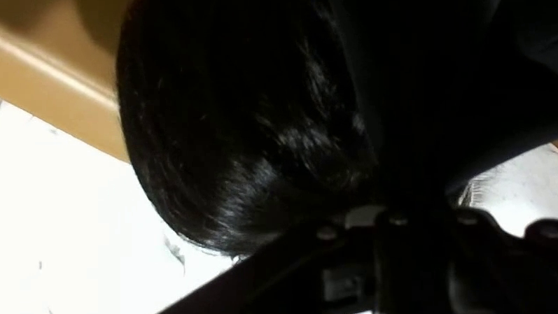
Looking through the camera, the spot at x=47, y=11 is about 71.8 cm away.
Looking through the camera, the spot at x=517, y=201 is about 104.5 cm away.
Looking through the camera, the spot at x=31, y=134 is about 106.8 cm away.
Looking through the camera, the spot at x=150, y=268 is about 139.8 cm away.
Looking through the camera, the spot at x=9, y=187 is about 116.6 cm away.
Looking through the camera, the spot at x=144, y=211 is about 124.5 cm away.
